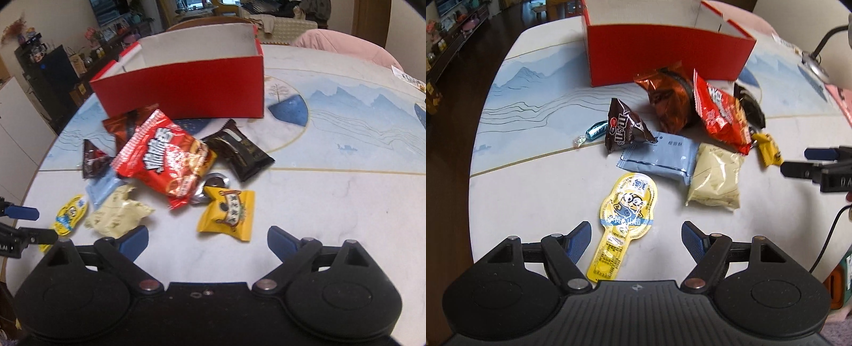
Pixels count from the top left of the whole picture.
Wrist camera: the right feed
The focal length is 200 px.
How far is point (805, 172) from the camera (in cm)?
14.9
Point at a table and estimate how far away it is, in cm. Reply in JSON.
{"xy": [532, 192], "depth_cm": 20.8}
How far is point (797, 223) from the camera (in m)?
0.218
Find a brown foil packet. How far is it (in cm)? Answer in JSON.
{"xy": [668, 98], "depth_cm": 22.4}
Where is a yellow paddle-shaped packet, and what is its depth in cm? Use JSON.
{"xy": [624, 215], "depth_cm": 19.7}
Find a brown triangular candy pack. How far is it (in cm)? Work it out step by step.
Location: (623, 127)
Opposite edges: (620, 100), (631, 145)
Size in the image = sqrt((631 - 620)^2 + (145 - 100)^2) = 46 px
Physical size ≈ 5.2 cm
Distance = focal length * physical size / size in the image = 200 * 5.2 / 46 = 22.6 cm
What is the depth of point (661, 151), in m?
0.223
